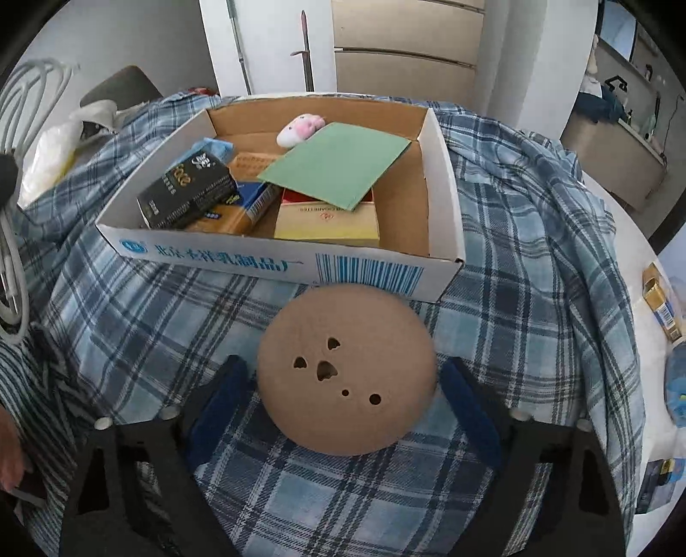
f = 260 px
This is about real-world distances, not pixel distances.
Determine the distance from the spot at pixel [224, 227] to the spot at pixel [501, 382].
179 mm
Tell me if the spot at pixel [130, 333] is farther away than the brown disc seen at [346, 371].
Yes
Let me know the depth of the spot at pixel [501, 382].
114 mm
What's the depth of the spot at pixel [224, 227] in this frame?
143 mm
